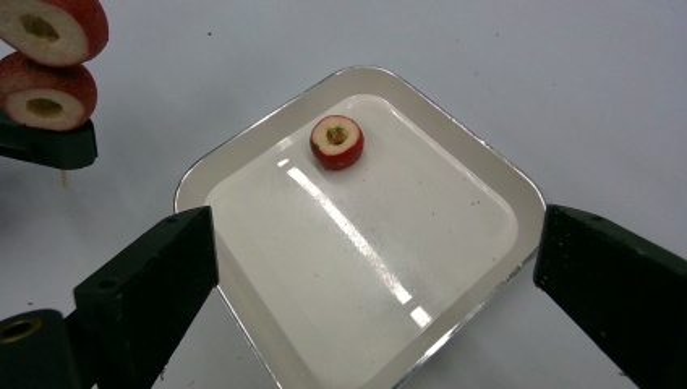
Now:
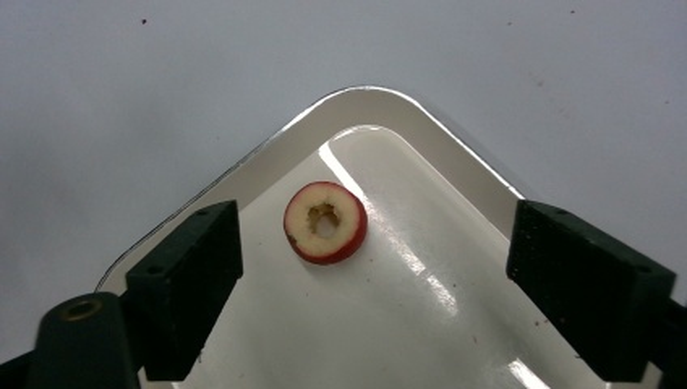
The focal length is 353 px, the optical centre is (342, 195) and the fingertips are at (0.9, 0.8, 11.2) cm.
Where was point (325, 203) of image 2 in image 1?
[337, 127]
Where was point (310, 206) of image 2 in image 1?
[328, 128]
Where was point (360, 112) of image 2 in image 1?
[360, 84]
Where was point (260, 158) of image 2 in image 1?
[295, 104]
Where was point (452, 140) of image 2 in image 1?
[425, 101]
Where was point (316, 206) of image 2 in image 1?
[331, 129]
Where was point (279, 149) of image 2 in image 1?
[308, 102]
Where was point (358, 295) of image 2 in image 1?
[357, 189]
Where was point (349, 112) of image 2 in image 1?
[352, 84]
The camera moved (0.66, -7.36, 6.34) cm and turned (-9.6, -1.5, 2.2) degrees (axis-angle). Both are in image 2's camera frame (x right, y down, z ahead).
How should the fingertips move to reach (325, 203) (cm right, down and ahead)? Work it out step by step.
Match in image 1: (337, 127)
Lens distortion: small
With the camera's turn undone = (337, 127) rotated by (9.6, 1.5, -2.2) degrees = (342, 63)
Parallax in y = 63 - 203 = -140 px
Pixels from centre = 63 - 195 = -132 px
Depth = (focal length * move down - pixels from centre * move ahead) / parallax = (353 * (-7.36) - (-132) * 6.34) / (-140) = (-2598.08 - (-836.88)) / (-140) = -1761.2 / (-140) = 12.6 cm
Right of the camera = (x - centre x) * depth / focal length = (325 - 342) * 12.6 / 353 = -0.6 cm
Down from the camera = (y - centre y) * depth / focal length = (203 - 195) * 12.6 / 353 = 0.3 cm
Offset = (right, down, depth) - fingertips = (-0.6, 0.3, 12.6) - (0.9, 0.8, 11.2) = (-1.5, -0.5, 1.4) cm
Between the fingers? maybe
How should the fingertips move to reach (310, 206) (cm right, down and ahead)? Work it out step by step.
Match in image 1: (328, 128)
Lens distortion: small
With the camera's turn undone = (328, 128) rotated by (9.6, 1.5, -2.2) degrees = (333, 65)
Parallax in y = 65 - 206 = -141 px
Pixels from centre = 65 - 195 = -130 px
Depth = (focal length * move down - pixels from centre * move ahead) / parallax = (353 * (-7.36) - (-130) * 6.34) / (-141) = (-2598.08 - (-824.2)) / (-141) = -1773.88 / (-141) = 12.6 cm
Right of the camera = (x - centre x) * depth / focal length = (310 - 342) * 12.6 / 353 = -1.1 cm
Down from the camera = (y - centre y) * depth / focal length = (206 - 195) * 12.6 / 353 = 0.4 cm
Offset = (right, down, depth) - fingertips = (-1.1, 0.4, 12.6) - (0.9, 0.8, 11.2) = (-2.0, -0.4, 1.4) cm
Between the fingers? maybe
